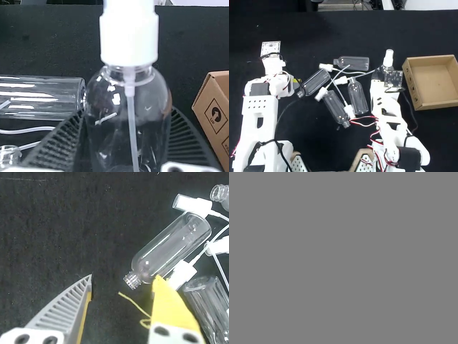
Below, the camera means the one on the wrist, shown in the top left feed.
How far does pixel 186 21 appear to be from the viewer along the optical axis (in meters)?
0.299

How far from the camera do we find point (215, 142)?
0.168 meters

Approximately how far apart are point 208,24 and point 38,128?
0.273 meters

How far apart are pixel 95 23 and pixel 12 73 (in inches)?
5.30

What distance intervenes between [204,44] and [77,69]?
0.563ft

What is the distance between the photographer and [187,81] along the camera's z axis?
222 mm

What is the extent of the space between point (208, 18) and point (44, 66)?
255mm

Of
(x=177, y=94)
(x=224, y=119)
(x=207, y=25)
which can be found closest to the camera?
(x=224, y=119)

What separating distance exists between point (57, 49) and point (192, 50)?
0.577ft

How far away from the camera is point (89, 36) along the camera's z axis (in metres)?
0.275

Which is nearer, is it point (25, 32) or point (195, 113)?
point (195, 113)

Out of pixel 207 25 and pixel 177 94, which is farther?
pixel 207 25

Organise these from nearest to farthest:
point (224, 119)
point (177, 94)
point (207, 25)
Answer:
1. point (224, 119)
2. point (177, 94)
3. point (207, 25)

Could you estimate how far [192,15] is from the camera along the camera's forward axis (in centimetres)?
31.0

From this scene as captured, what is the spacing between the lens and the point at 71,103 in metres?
0.180

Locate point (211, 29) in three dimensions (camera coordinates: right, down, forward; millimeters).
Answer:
(142, -84, 288)

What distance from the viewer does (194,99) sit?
20.7 cm

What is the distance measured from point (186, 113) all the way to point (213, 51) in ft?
0.355

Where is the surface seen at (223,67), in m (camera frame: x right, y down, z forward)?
(0.132, -0.023, 0.237)

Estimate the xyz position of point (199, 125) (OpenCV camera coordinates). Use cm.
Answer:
(8.1, 3.7, 18.8)

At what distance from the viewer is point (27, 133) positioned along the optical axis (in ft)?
0.600

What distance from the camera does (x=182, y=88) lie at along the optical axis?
0.707 feet
